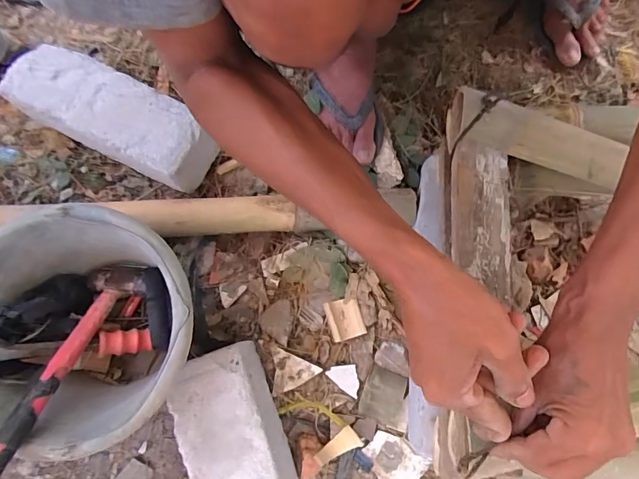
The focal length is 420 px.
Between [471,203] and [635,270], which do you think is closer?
[635,270]

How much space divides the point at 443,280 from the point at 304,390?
380 mm

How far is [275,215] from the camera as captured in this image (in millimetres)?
594

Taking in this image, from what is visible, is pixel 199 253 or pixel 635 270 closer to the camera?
pixel 635 270

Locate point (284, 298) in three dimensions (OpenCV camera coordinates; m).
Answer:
(-0.051, 0.087, 0.628)

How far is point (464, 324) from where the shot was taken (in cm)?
27.9

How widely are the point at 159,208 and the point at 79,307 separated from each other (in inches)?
6.51

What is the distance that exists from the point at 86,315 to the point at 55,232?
109mm

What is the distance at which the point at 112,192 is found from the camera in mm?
660

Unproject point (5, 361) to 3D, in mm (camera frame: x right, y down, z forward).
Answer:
(-356, 139, 502)

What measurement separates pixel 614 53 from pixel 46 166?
35.74 inches

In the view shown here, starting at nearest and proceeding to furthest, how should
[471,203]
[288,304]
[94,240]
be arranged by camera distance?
[471,203]
[94,240]
[288,304]

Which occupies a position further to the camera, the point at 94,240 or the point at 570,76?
the point at 570,76

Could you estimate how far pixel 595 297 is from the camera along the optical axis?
308 mm

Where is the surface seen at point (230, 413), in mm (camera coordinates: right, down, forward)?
(-104, 204, 502)

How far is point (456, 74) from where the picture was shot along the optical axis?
654 millimetres

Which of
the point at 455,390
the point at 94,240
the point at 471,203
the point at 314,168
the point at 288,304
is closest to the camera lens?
the point at 455,390

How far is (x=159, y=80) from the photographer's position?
2.241ft

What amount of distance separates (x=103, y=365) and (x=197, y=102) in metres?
0.404

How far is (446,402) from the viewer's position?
0.292 m

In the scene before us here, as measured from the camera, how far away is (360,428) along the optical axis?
0.584 meters

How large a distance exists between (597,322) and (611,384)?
0.145 feet

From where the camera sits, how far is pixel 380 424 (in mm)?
583
